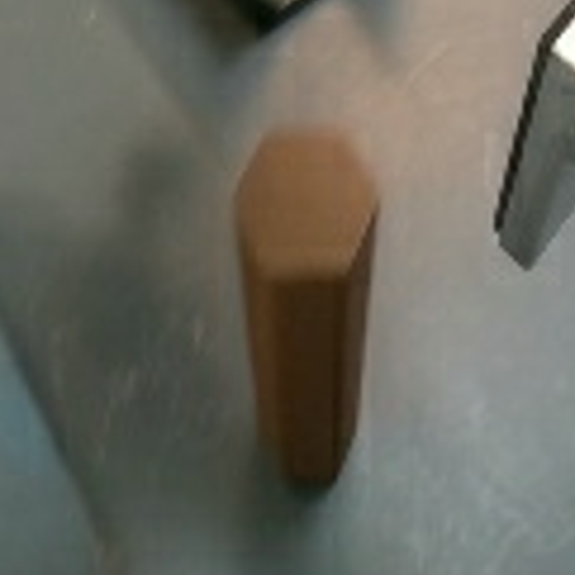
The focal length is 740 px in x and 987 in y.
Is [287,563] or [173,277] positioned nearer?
[287,563]

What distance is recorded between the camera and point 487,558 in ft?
0.765

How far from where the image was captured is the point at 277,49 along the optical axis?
1.032ft

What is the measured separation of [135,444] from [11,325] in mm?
58

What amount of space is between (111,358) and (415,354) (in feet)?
0.345

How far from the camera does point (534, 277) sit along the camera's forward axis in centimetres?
26.8

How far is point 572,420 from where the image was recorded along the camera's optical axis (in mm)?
248

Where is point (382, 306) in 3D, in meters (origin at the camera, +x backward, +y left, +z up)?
(-0.266, -0.034, -0.005)

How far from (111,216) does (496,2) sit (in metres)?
0.182

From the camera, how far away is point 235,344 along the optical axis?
26.3 centimetres

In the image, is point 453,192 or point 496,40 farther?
point 496,40

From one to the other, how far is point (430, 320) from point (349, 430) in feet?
0.168

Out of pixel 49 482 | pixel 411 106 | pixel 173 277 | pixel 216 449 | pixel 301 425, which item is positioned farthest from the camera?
pixel 411 106

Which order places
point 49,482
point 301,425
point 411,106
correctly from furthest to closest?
point 411,106, point 49,482, point 301,425

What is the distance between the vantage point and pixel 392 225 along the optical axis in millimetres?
279

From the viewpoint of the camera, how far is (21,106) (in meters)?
0.306

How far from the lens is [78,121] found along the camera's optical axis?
0.302 metres

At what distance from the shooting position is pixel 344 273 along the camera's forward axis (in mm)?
157

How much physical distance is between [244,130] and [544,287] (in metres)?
0.124

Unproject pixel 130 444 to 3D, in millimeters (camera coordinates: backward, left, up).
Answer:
(-251, 51, -38)

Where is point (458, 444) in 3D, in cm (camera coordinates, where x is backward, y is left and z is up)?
(-24.7, -5.6, -3.8)

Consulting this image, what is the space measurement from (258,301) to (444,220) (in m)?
0.131

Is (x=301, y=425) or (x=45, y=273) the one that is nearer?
(x=301, y=425)
